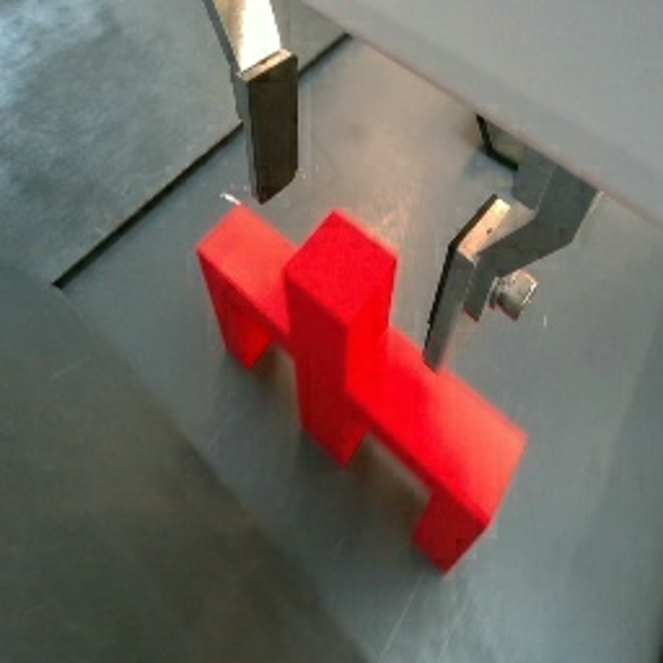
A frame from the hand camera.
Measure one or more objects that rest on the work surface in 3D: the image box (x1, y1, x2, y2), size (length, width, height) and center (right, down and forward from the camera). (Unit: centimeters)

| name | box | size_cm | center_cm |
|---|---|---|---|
| red plastic block | [199, 207, 526, 570] | [15.3, 3.4, 10.0] | [0.4, 1.1, 18.7] |

